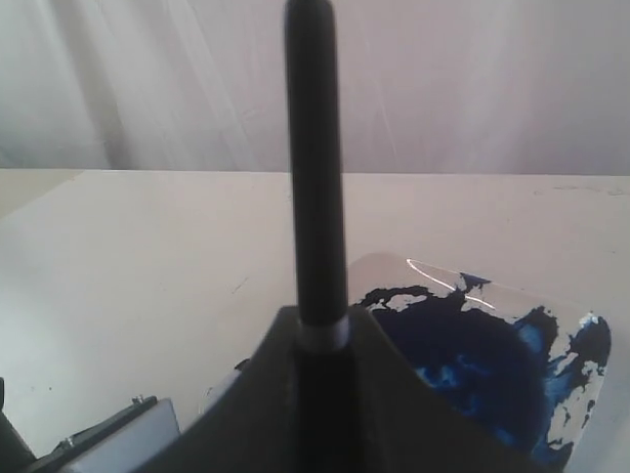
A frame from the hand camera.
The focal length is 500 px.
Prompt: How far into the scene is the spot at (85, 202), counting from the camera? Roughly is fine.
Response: 100 cm.

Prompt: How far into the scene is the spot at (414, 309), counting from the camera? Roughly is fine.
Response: 44 cm.

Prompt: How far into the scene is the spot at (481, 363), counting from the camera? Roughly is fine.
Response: 38 cm.

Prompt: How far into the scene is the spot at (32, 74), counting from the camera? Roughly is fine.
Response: 137 cm.

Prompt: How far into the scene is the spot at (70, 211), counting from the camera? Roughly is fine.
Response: 98 cm.

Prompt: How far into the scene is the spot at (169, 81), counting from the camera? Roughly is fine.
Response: 104 cm.

